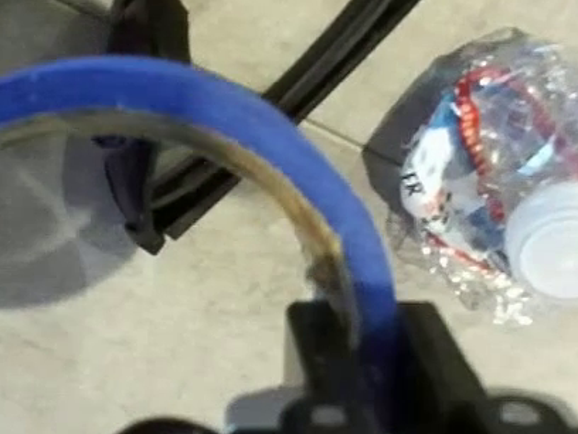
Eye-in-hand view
How much distance separates the camera from the point at (516,39)? Measure in cm. Use a full sentence.
The point at (516,39) appears at a camera distance of 27.0 centimetres.

From the camera, how far is the point at (340,56)? Measure in cm. Use a full sentence.
The point at (340,56) appears at a camera distance of 26.5 centimetres.

For this image, determine the depth of the point at (68,115). Measure in cm. Use a full sentence.
The distance from the camera to the point at (68,115) is 15.6 centimetres.

how far the point at (340,56) from the point at (17,412)
Measure in cm. Use a full sentence.
Going straight from the point at (340,56) to the point at (17,412) covers 15.2 centimetres.

